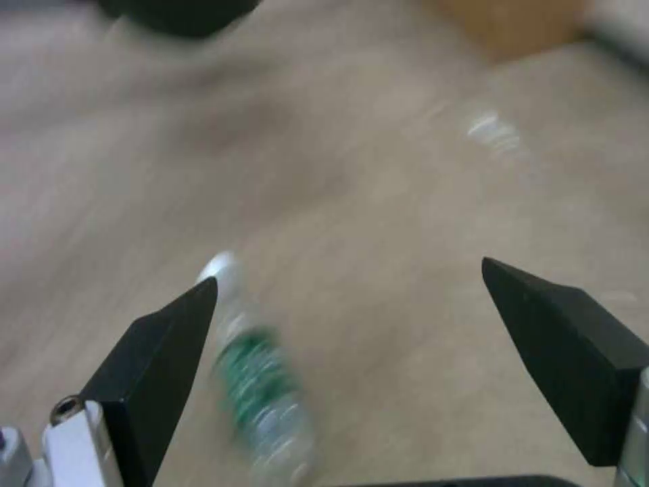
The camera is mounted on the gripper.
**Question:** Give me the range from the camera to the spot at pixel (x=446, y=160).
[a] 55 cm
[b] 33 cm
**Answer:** [a] 55 cm

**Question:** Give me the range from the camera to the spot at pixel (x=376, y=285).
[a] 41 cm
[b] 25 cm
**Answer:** [a] 41 cm

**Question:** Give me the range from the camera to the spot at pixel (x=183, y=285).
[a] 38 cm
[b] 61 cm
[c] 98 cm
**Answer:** [a] 38 cm

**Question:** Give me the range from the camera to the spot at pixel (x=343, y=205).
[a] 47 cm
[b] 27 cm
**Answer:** [a] 47 cm

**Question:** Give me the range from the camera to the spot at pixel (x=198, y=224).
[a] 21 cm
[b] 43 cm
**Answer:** [b] 43 cm

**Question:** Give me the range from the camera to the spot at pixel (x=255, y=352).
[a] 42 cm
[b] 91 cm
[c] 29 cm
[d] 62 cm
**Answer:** [c] 29 cm

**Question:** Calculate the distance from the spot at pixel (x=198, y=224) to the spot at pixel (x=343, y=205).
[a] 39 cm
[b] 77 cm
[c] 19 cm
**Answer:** [c] 19 cm

